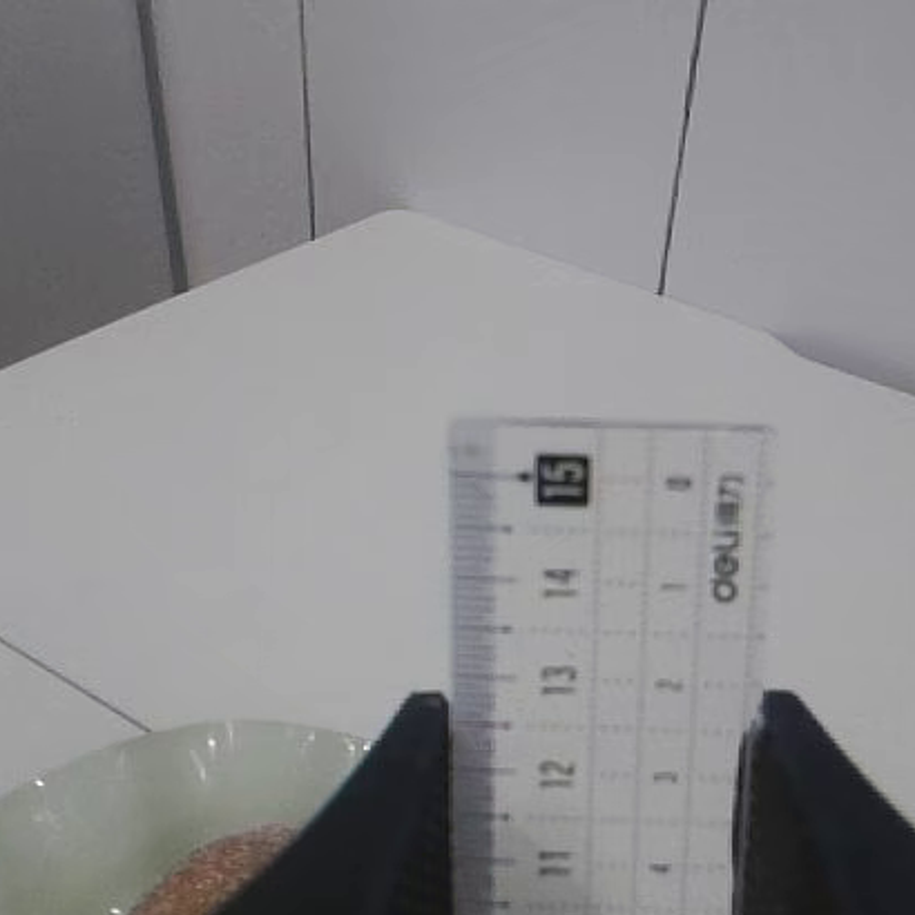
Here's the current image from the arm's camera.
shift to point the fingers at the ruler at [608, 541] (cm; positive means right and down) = 0, -2
